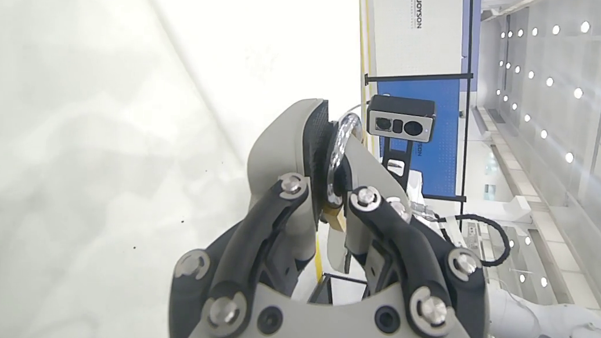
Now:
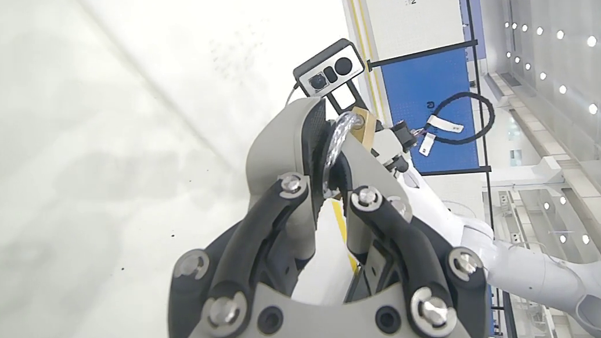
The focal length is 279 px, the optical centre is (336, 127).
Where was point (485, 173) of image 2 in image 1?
[460, 202]
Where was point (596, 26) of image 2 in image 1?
[584, 79]
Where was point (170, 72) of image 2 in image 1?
[207, 64]
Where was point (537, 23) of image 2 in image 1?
[529, 67]
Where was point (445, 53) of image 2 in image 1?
[441, 81]
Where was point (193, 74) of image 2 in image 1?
[226, 68]
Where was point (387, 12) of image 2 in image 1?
[392, 31]
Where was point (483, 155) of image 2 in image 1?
[461, 185]
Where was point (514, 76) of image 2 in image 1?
[500, 113]
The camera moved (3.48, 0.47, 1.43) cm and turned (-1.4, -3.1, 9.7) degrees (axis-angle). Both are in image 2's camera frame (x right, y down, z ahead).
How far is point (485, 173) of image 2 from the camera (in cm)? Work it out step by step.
In image 1: (460, 202)
Lens distortion: small
Without the rotation = (460, 202) rotated by (1.4, 3.1, -9.7) degrees = (488, 173)
Shift in x = 488 - 485 = 3 px, too small to triangulate
Estimated depth ≈ 316.6 cm
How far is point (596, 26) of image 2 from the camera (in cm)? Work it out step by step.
In image 1: (584, 79)
Lens distortion: too large to triangulate
Estimated depth ≈ 412.3 cm
